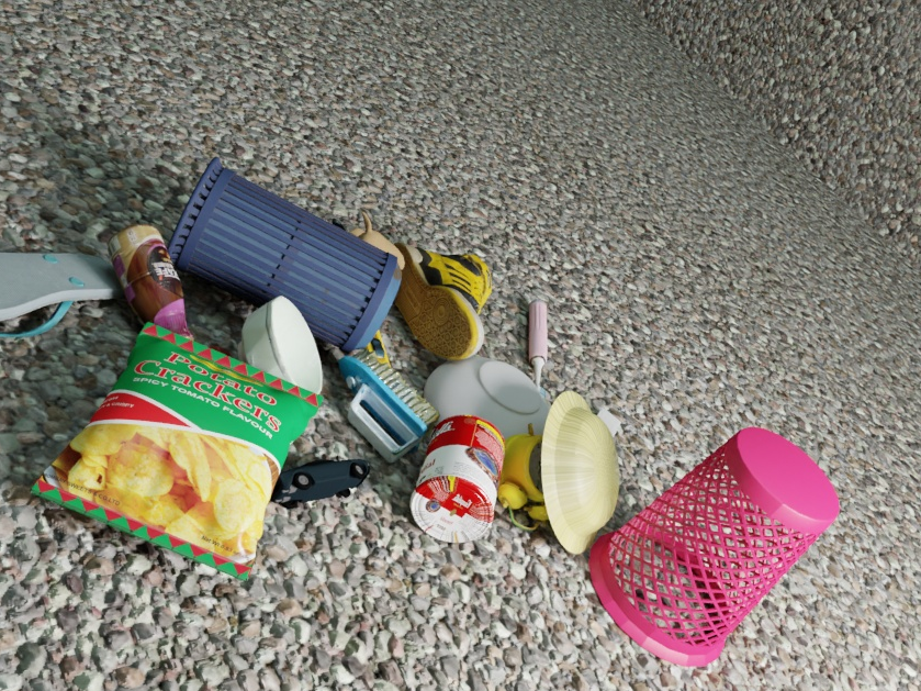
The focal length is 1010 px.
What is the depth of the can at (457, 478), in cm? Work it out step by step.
Opposite edges: (467, 415), (446, 542)
Physical size parallel to the image plane ≈ 13.8 cm
Size in pixels = sqrt((467 - 446)^2 + (542 - 415)^2) = 129 px
Distance = focal length * physical size / size in pixels = 1010 * 13.8 / 129 = 108.0 cm
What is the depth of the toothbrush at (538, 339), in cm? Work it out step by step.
Opposite edges: (538, 299), (538, 388)
Physical size parallel to the image plane ≈ 12.5 cm
Size in pixels = 388 - 299 = 89 px
Distance = focal length * physical size / size in pixels = 1010 * 12.5 / 89 = 141.9 cm
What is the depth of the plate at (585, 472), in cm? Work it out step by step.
Opposite edges: (576, 392), (576, 554)
Physical size parallel to the image plane ≈ 18.3 cm
Size in pixels = 554 - 392 = 162 px
Distance = focal length * physical size / size in pixels = 1010 * 18.3 / 162 = 114.1 cm
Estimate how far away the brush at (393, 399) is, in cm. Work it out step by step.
Opposite edges: (338, 362), (418, 443)
Physical size parallel to the image plane ≈ 12.9 cm
Size in pixels = sqrt((418 - 338)^2 + (443 - 362)^2) = 114 px
Distance = focal length * physical size / size in pixels = 1010 * 12.9 / 114 = 114.3 cm
